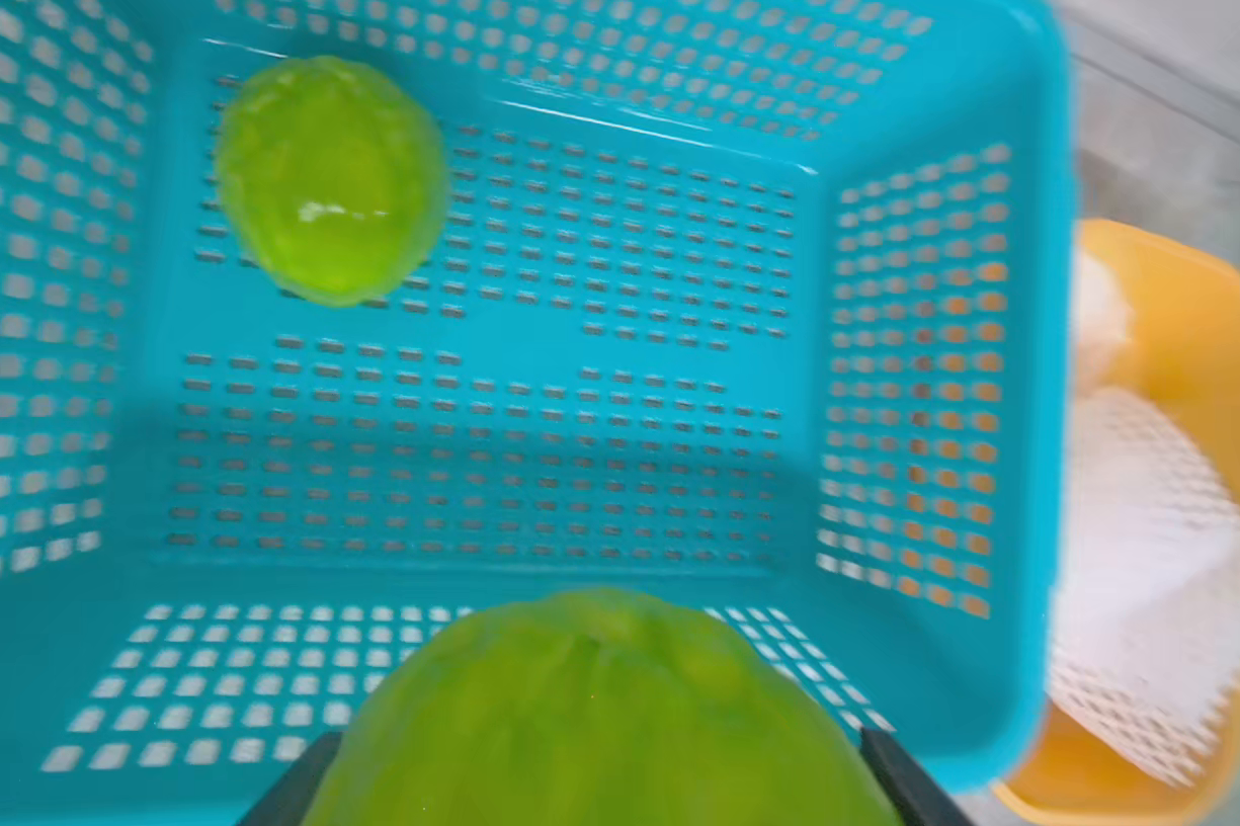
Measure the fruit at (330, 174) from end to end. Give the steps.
Physical size ≈ 6.5 cm
Edges: (251, 254), (408, 97)
Size in the image = sqrt((408 - 251)^2 + (254 - 97)^2) = 222 px
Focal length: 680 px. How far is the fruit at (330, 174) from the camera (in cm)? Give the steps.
Depth = focal length * physical size / size in the image = 680 * 6.5 / 222 = 19.9 cm
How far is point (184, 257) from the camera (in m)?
0.242
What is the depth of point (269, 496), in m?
0.249
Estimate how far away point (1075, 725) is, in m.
0.332
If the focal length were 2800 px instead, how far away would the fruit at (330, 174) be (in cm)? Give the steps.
Depth = focal length * physical size / size in the image = 2800 * 6.5 / 222 = 82.0 cm
